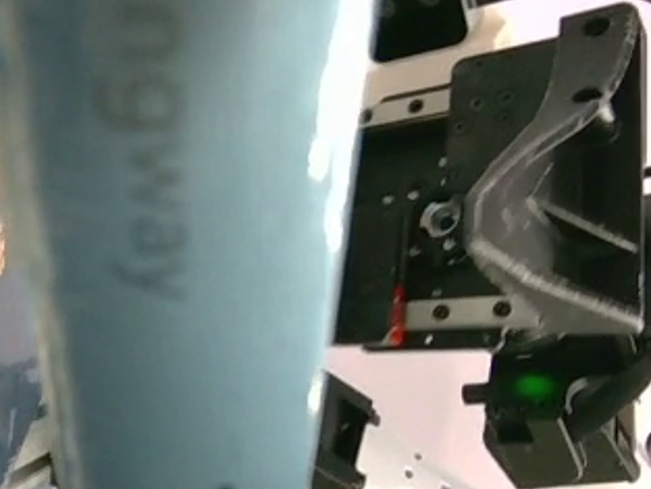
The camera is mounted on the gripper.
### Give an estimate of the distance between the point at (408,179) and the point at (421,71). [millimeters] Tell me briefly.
The Euclidean distance from the point at (408,179) to the point at (421,71) measures 44 mm.

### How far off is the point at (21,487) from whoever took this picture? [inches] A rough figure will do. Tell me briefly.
The camera is separated from the point at (21,487) by 15 in.

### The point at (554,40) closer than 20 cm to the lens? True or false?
False.

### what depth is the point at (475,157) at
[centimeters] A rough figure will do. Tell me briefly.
The point at (475,157) has a depth from the camera of 28 cm.

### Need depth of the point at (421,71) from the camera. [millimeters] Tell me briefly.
The camera sees the point at (421,71) at a depth of 322 mm.

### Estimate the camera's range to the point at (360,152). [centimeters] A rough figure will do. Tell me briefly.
The point at (360,152) is at a depth of 32 cm.

